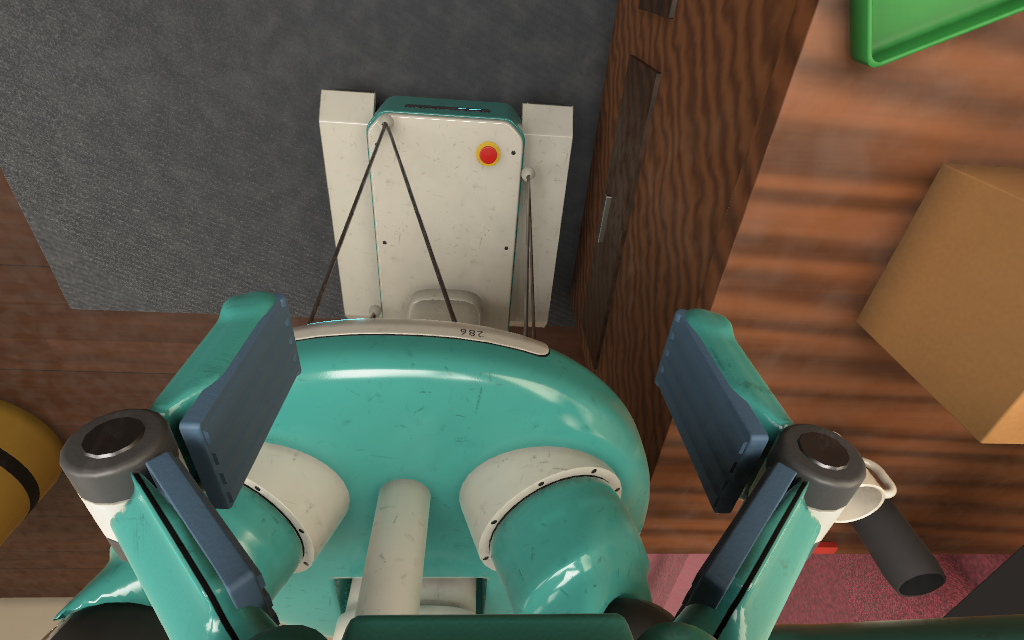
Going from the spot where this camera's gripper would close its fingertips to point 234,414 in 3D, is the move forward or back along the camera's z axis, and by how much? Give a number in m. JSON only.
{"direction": "back", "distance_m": 0.034}

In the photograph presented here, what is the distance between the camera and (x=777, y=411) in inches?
4.06

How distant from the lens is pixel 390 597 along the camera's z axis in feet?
1.360

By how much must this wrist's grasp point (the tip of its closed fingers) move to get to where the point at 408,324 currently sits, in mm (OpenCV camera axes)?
(-89, 0, 344)

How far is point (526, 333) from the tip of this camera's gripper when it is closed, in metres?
0.523

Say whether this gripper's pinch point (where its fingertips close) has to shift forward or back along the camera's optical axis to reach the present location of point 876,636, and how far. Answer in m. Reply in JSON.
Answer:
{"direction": "forward", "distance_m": 0.164}

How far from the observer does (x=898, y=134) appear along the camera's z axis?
1.518ft

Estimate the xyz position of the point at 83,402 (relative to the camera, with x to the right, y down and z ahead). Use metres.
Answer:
(-1.341, 0.258, 1.618)

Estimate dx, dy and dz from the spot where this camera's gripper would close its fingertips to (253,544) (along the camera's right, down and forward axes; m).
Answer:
(-0.205, 0.180, 0.289)

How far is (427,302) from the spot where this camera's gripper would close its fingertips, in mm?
1006

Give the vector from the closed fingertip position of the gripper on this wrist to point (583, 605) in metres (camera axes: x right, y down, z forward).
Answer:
(0.062, 0.215, 0.261)

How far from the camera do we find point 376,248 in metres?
1.110

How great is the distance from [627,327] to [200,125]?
1027mm

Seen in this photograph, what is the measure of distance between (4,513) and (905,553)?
7.154 feet

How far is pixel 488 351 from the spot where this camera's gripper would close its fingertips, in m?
0.334

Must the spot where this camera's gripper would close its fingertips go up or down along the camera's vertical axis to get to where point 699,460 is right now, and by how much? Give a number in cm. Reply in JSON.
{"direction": "down", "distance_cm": 2.7}

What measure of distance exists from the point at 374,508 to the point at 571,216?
947mm

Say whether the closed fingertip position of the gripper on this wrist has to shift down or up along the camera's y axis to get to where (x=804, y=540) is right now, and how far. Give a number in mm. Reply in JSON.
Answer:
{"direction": "down", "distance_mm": 33}

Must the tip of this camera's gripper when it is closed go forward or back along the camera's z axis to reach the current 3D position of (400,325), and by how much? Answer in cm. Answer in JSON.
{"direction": "forward", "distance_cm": 34.2}

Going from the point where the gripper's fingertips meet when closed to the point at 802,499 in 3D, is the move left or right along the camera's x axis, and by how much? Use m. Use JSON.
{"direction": "right", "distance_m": 0.058}
